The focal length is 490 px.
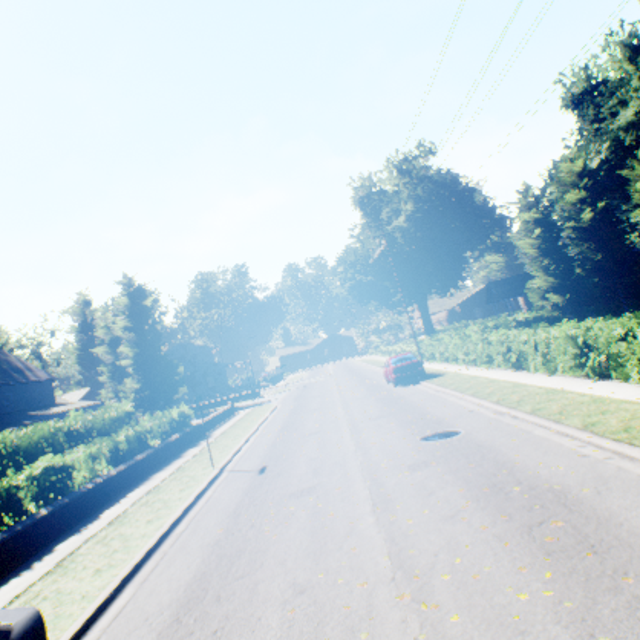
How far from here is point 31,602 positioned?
8212 mm

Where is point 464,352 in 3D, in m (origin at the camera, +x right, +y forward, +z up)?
(8.18, 29.69, -1.75)

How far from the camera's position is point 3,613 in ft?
16.3

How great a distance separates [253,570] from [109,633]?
2.13 metres

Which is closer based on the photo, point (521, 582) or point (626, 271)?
point (521, 582)

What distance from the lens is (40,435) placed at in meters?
21.2

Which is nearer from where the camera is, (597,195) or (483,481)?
(483,481)

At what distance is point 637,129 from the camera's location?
4800 cm

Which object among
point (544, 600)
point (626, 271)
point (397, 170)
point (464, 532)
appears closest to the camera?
point (544, 600)

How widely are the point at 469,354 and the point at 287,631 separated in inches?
1010

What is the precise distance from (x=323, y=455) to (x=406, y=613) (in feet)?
30.4

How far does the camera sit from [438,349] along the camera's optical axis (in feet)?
120

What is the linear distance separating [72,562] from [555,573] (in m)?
8.73

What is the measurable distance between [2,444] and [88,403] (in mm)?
26444

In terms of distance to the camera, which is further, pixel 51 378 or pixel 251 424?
pixel 51 378

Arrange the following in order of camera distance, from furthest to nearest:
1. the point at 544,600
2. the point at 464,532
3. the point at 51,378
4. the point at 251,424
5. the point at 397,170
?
1. the point at 397,170
2. the point at 51,378
3. the point at 251,424
4. the point at 464,532
5. the point at 544,600

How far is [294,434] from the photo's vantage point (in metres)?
20.5

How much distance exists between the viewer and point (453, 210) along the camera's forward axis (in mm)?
57634

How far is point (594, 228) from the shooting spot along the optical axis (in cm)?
4168

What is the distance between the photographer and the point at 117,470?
53.5ft

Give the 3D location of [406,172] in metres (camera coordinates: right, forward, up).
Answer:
(9.29, 53.83, 16.40)

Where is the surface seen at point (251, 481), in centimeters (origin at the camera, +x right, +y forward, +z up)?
(-195, 1383, -438)

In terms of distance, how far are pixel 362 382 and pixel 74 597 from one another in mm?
31120
